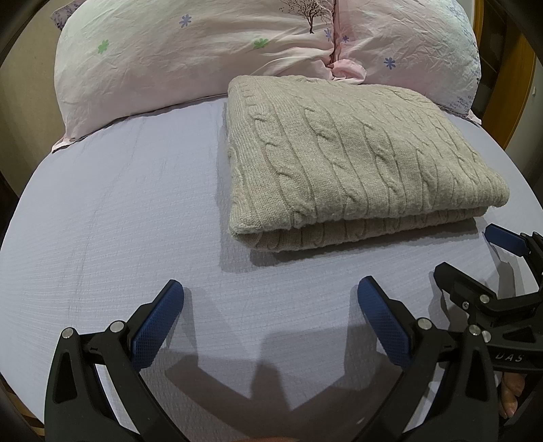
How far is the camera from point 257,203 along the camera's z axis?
3.99 inches

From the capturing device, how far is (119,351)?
0.05 meters

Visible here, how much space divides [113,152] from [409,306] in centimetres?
32.9

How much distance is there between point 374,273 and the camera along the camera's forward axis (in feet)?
0.40

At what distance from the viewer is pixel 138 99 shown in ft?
0.76

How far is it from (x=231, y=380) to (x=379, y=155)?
15.3cm

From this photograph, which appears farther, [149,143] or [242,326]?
[149,143]

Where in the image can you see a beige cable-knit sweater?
[343, 160]

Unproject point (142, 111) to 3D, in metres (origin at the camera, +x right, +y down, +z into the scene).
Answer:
(-0.200, -0.173, 0.251)

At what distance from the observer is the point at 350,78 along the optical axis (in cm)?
29.4

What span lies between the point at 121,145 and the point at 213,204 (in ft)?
0.58

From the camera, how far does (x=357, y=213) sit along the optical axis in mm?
108

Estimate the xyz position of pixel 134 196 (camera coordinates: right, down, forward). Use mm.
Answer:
(-114, -21, 149)

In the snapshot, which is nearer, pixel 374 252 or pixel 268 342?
pixel 268 342

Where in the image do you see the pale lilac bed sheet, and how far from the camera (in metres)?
(119, 211), 0.139 metres

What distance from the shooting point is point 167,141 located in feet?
0.64

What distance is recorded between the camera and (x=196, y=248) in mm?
128

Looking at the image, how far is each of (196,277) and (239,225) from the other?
48 millimetres

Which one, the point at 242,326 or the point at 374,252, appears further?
the point at 374,252
